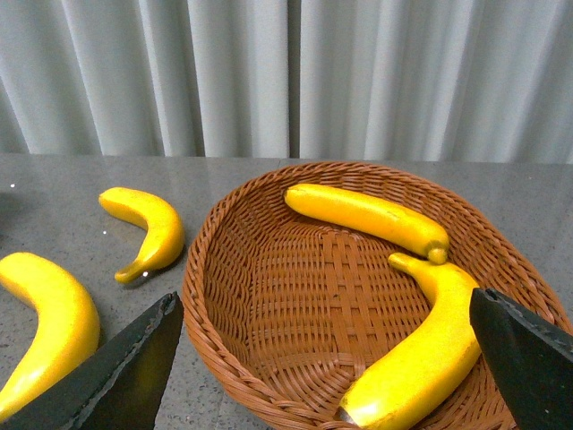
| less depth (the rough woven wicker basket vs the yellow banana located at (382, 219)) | rough woven wicker basket |
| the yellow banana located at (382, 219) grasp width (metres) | 0.038 |
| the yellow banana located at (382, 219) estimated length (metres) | 0.175 |
